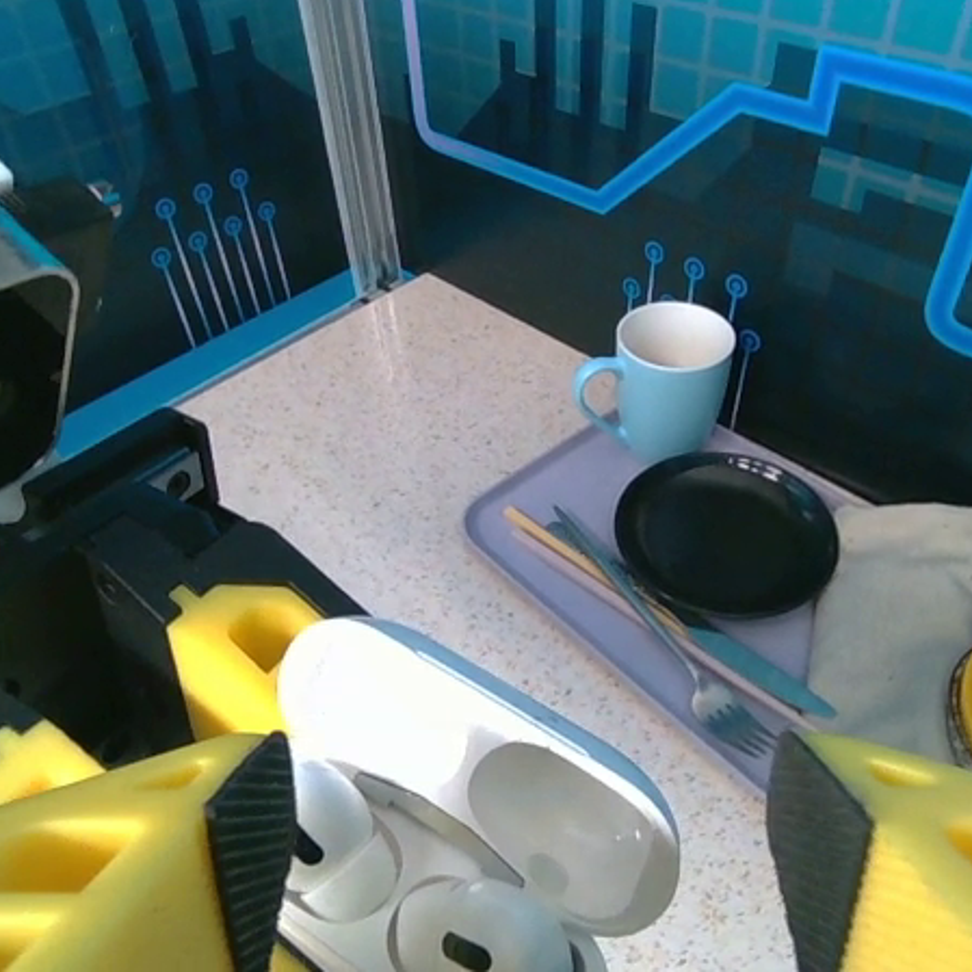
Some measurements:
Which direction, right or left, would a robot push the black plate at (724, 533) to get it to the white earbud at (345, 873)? Left
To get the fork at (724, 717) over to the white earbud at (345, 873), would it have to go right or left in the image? Left
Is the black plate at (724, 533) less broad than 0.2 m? Yes
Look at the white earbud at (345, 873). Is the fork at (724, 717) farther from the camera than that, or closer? Farther
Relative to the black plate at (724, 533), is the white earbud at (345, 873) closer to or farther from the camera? Closer
